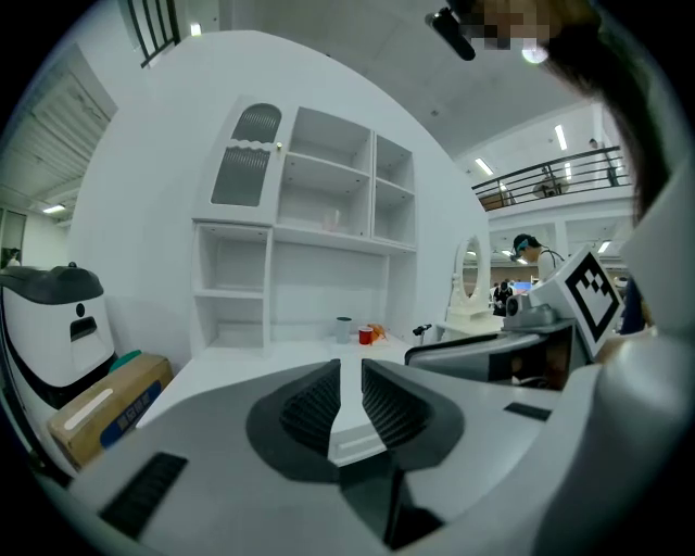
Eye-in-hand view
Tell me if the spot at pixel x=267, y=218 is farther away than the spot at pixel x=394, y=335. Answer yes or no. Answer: No
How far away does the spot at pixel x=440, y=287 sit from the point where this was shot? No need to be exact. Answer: 49 inches
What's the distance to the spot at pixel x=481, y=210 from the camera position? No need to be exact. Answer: 65 inches
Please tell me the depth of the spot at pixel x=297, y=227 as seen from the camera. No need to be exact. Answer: 23 inches
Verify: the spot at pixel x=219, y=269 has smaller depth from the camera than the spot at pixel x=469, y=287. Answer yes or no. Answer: Yes
